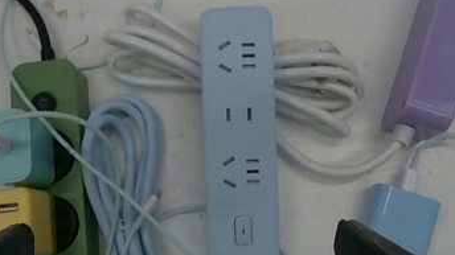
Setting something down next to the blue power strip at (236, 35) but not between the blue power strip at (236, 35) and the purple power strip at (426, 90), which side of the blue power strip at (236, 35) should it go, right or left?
left
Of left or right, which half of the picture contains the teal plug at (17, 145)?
left
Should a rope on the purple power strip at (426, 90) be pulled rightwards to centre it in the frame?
no
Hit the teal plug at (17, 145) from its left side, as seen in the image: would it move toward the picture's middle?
yes
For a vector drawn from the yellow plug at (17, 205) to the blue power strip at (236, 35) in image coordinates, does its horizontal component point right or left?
right
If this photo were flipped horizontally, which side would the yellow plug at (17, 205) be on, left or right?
right
